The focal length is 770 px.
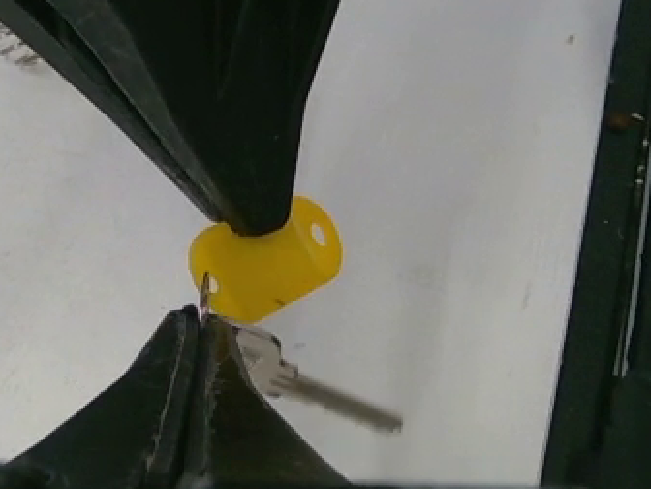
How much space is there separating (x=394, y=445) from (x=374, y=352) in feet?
0.119

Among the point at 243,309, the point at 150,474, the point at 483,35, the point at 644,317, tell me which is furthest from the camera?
the point at 483,35

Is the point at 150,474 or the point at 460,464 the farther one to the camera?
the point at 460,464

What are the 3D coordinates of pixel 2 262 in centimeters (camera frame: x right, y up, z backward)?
(-14.5, -0.8, -32.7)

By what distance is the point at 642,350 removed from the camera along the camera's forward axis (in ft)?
0.959

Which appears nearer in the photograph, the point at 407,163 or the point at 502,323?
the point at 502,323

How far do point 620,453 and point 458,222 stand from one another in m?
0.105

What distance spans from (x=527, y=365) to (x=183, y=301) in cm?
13.6

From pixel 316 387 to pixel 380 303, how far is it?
1.67 inches

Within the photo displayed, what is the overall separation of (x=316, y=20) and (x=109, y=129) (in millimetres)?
235

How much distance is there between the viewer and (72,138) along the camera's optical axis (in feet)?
1.181

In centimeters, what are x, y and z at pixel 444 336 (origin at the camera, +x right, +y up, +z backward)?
(4.4, -3.5, -29.8)

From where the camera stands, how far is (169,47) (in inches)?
4.81

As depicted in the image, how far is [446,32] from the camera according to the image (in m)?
0.375

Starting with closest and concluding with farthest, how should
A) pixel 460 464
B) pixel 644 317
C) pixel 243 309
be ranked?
pixel 243 309 < pixel 460 464 < pixel 644 317

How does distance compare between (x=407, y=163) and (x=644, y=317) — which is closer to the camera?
(x=644, y=317)

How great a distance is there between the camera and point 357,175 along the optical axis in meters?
0.337

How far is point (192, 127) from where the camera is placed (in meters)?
0.133

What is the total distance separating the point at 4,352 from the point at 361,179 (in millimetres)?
169

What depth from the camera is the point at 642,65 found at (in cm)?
35.9

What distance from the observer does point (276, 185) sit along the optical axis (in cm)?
15.6

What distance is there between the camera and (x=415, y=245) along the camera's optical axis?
318mm

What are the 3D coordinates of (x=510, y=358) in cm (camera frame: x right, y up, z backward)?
(6.8, -4.2, -29.3)
